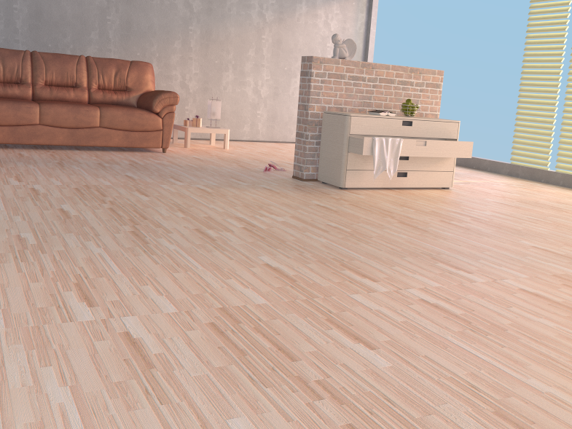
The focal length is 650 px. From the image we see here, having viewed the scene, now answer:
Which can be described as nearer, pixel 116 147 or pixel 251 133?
pixel 116 147

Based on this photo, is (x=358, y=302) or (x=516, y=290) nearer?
(x=358, y=302)

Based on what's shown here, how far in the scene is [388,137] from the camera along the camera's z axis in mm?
5447

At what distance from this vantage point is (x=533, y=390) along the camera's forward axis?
1.75 metres

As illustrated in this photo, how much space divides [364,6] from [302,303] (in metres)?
8.11

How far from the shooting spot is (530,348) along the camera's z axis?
205cm

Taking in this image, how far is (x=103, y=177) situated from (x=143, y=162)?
1115mm

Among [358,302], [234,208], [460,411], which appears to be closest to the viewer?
[460,411]

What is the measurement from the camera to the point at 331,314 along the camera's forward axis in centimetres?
225

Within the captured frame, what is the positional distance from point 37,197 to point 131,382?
8.65 feet

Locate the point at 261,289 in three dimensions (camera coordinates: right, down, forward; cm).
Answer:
(-9, 28, 247)

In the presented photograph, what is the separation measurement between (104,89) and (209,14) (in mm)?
2112

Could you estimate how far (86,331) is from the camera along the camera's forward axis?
1.96 metres

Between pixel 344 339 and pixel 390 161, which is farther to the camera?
pixel 390 161

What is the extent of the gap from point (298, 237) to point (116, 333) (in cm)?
157

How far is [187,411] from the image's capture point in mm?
1522

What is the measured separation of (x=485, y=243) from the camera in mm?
3556

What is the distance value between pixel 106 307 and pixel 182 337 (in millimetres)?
355

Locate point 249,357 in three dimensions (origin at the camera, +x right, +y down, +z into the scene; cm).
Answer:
(-10, 40, 185)

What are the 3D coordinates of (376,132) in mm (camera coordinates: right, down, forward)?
(737, -665, 5218)

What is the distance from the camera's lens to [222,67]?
8802 mm

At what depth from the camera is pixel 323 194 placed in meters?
4.90

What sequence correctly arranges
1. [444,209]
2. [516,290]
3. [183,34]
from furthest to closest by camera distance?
[183,34] → [444,209] → [516,290]
